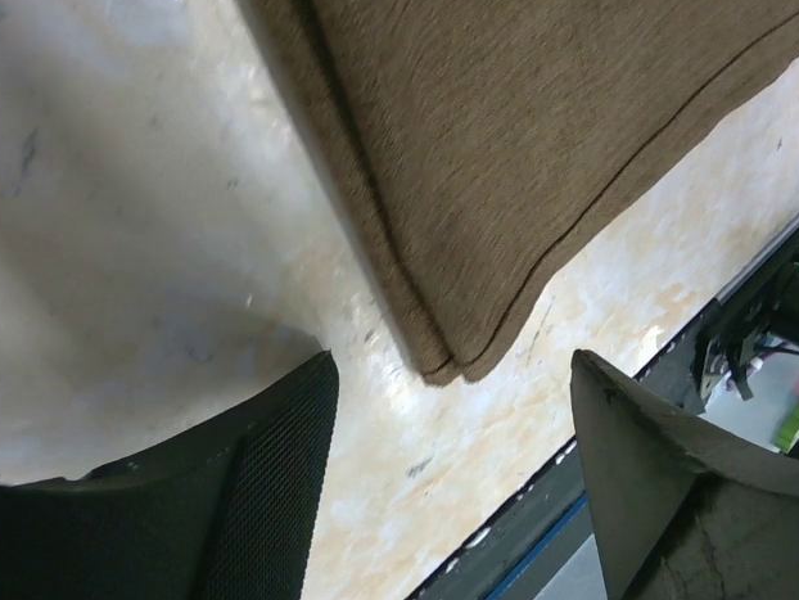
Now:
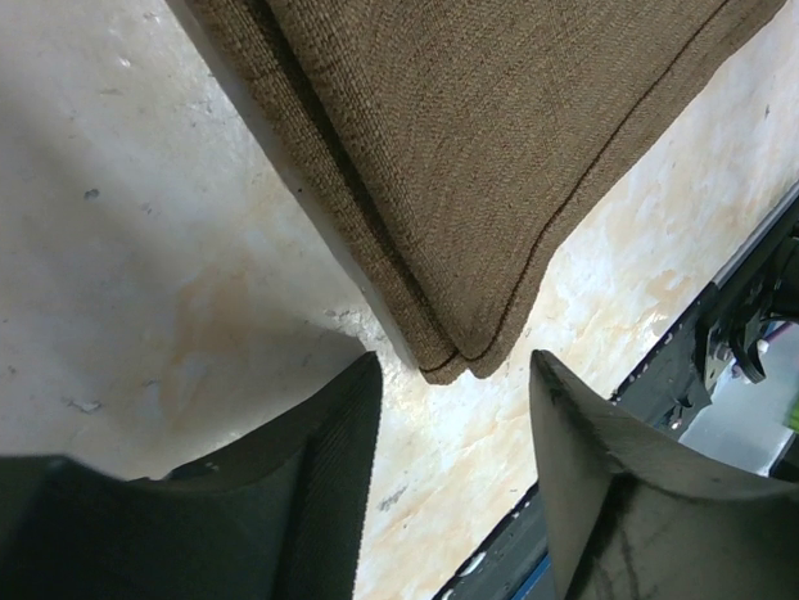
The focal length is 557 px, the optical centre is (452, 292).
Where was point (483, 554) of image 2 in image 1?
[488, 529]
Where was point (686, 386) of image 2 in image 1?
[683, 393]
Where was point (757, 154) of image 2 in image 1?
[767, 183]
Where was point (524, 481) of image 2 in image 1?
[530, 465]
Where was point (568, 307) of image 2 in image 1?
[586, 310]
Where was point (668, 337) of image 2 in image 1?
[671, 345]
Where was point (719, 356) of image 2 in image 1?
[716, 368]
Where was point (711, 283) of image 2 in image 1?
[714, 299]
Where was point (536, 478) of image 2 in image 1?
[540, 465]
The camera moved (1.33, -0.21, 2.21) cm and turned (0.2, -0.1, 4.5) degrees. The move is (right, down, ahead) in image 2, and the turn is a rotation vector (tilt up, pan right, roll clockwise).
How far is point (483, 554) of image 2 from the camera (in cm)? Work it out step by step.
Same point in image 1: (488, 529)
Lens distortion: small
With the camera's turn undone = (488, 529) rotated by (-0.2, 0.1, -4.5) degrees = (508, 528)
Shift in y = 528 − 554 = -26 px
Pixels from centre = 528 − 292 = 236 px
Depth = (focal length × move down − pixels from centre × move ahead) ÷ shift = (557 × (-0.21) − 236 × 2.21) ÷ (-26) = (-116.97 − 521.56) ÷ (-26) = -638.53 ÷ (-26) = 24.6 cm
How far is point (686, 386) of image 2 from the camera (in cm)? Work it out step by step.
Same point in image 1: (683, 393)
Lens distortion: small
With the camera's turn undone = (683, 393) rotated by (-0.2, 0.1, -4.5) degrees = (692, 377)
Shift in y = 377 − 386 = -9 px, too small to triangulate
Estimated depth ≈ 35.1 cm
